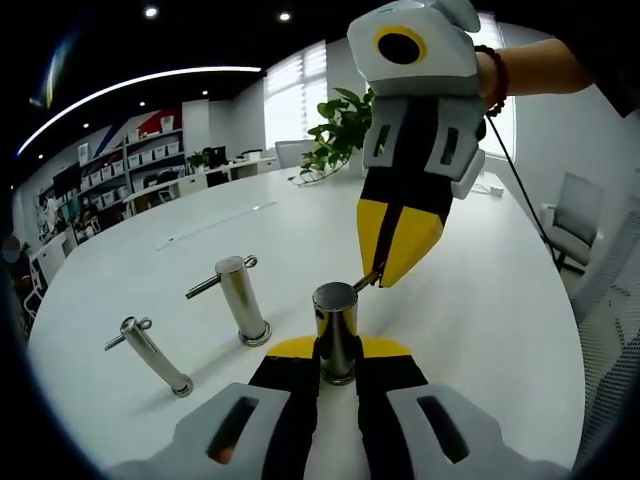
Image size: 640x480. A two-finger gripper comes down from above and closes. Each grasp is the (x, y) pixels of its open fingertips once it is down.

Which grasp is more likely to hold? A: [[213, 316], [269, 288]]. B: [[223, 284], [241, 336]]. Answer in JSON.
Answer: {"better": "B", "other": "finger_hits_object"}

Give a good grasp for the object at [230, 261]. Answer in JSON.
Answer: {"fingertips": [[220, 293], [268, 311]]}

